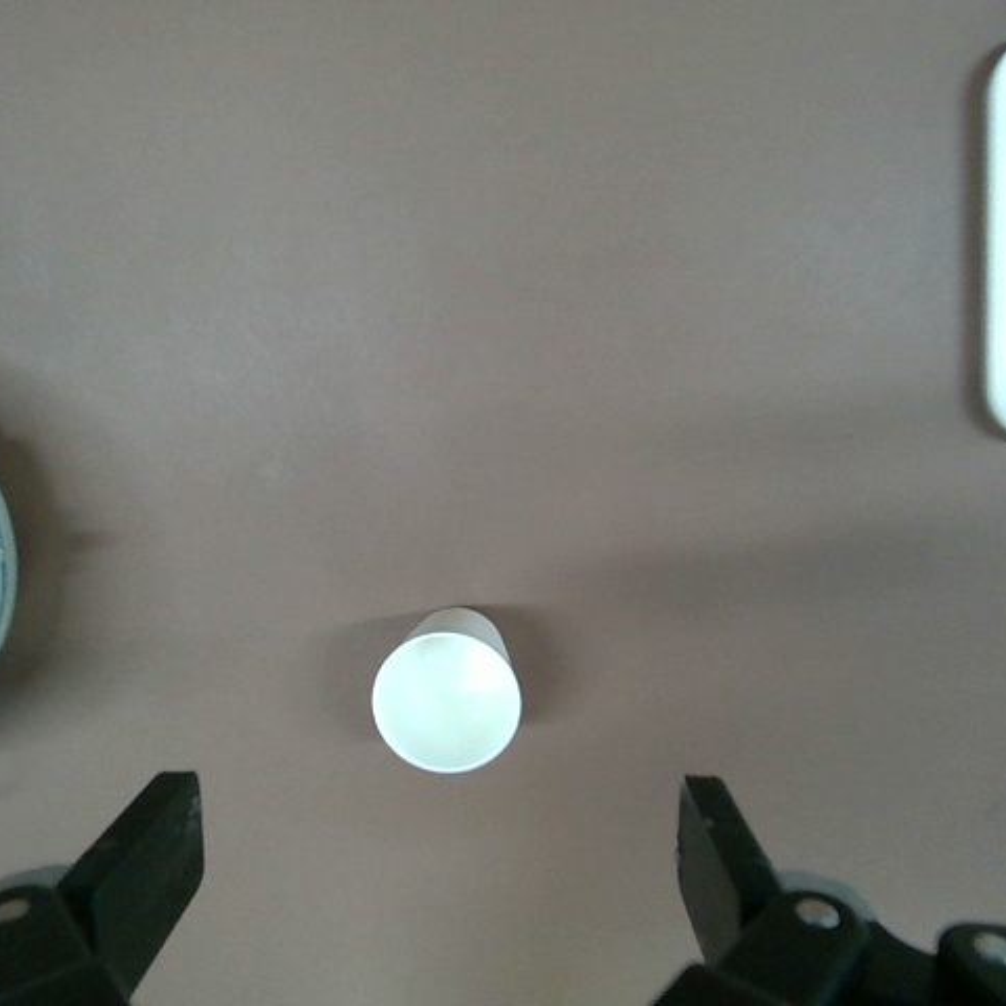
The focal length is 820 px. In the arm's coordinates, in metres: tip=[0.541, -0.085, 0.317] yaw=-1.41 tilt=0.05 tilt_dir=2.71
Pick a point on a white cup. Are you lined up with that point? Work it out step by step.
White cup: at (445, 690)
Going straight down, the gripper lands at: (489, 545)
Error right in the image ≈ -0.021 m
Error up in the image ≈ -0.061 m
Image right, in the arm's axes = (cos(yaw), sin(yaw)) = (cos(-1.41), sin(-1.41)) = (0.160, -0.987)
Image up, in the arm's axes = (-sin(yaw), cos(yaw)) = (0.987, 0.160)
Move = error right × image right + error up × image up = -0.021 × (0.160, -0.987) + (-0.061) × (0.987, 0.160) = (-0.064, 0.011) m
Target = tip + move = (0.541, -0.085) + (-0.064, 0.011) = (0.477, -0.074) m
Length of the move = √((-0.064)² + 0.011²) = 0.065 m
Lined up (within 0.02 m)? 0.065 ≥ 0.02, so no
